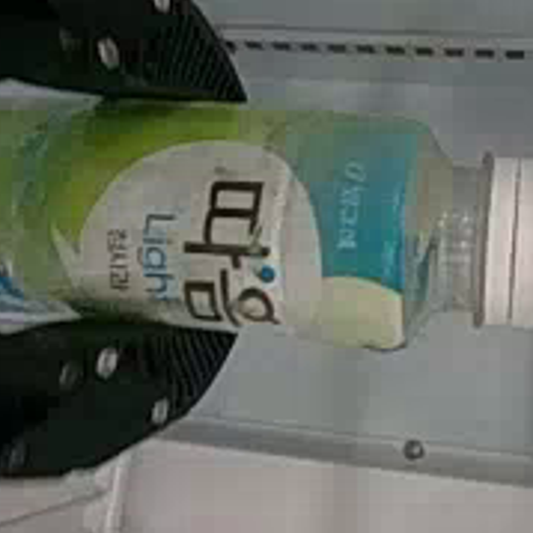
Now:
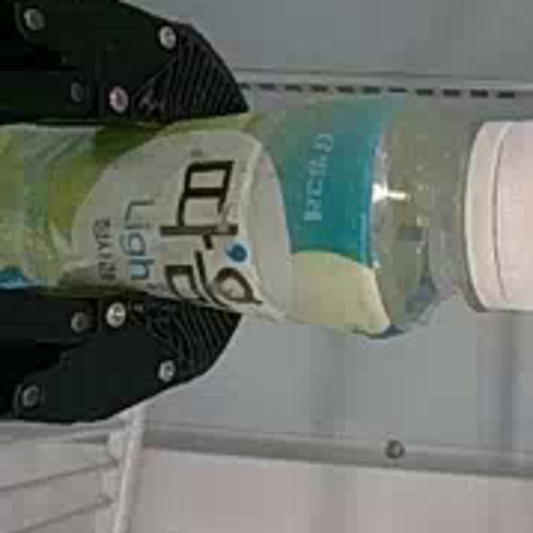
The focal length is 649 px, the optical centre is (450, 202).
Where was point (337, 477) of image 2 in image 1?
[349, 478]
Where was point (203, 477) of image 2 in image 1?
[205, 471]
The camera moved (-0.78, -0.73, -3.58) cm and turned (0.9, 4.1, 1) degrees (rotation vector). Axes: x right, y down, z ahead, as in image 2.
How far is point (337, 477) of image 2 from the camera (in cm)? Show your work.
Same point in image 1: (349, 478)
Lens distortion: small
With the camera's turn undone = (349, 478) rotated by (-0.9, -4.1, -1) degrees = (305, 496)
Shift in x = 305 - 337 = -32 px
Pixels from centre = 305 - 450 = -145 px
Depth = (focal length * move right - pixels from centre * move ahead) / shift = (649 * (-0.78) - (-145) * (-3.58)) / (-32) = (-506.22 - 519.1) / (-32) = -1025.32 / (-32) = 32.0 cm
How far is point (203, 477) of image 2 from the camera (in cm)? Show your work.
Same point in image 1: (205, 471)
Lens distortion: small
With the camera's turn undone = (205, 471) rotated by (-0.9, -4.1, -1) degrees = (154, 496)
Shift in x = 154 - 203 = -49 px
Pixels from centre = 154 - 450 = -296 px
Depth = (focal length * move right - pixels from centre * move ahead) / shift = (649 * (-0.78) - (-296) * (-3.58)) / (-49) = (-506.22 - 1059.68) / (-49) = -1565.9 / (-49) = 32.0 cm
